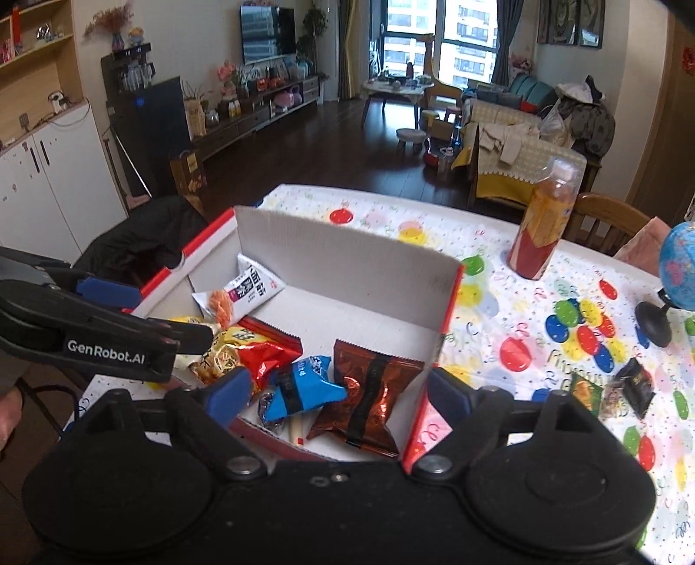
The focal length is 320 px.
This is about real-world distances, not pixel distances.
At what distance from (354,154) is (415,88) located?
1.289m

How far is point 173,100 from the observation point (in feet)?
5.658

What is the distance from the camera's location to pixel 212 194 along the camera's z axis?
2.142 m

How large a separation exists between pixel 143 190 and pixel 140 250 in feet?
6.292

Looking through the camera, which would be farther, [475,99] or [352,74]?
[352,74]

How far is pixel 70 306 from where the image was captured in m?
0.091

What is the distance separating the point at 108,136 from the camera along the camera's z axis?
1.642 m

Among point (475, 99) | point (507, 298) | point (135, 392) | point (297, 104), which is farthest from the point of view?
point (297, 104)

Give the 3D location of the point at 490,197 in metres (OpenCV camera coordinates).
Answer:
(0.949, -0.628, 1.845)

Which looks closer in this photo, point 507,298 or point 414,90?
point 507,298

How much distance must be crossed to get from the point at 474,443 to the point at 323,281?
1.146 feet

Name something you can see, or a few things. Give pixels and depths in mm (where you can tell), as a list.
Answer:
- small blue globe [678,270]
- white snack bag [243,289]: 362 mm
- blue packet [302,387]: 261 mm
- orange drink bottle [545,217]: 374 mm
- dark red-brown packet [369,391]: 272 mm
- red-yellow bag [250,350]: 291 mm

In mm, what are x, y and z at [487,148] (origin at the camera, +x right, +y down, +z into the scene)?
(851, -859, 1608)

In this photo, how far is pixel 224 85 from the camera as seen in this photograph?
2.506 m

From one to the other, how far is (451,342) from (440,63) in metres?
4.895

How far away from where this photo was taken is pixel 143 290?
11.09 inches

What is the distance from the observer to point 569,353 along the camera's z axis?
0.345 m

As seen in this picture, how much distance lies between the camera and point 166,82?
1588 millimetres
